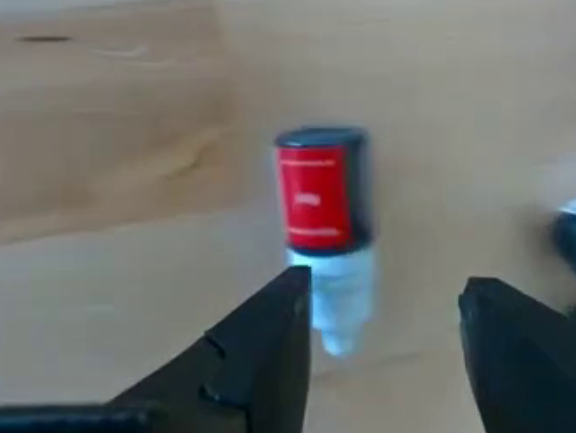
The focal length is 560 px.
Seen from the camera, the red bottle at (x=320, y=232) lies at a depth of 11.4 cm.
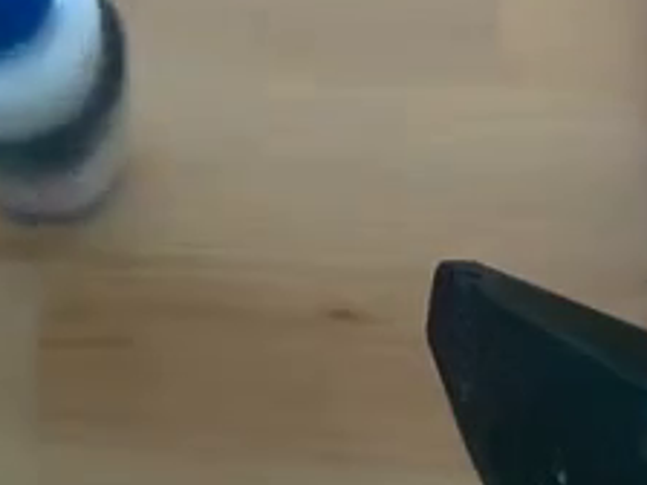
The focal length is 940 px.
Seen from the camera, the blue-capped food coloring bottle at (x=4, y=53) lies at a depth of 13.2 cm.
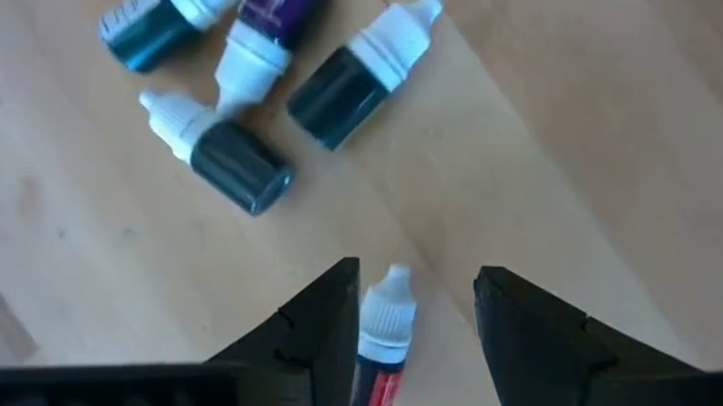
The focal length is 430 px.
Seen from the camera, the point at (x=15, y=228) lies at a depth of 15.5 cm.
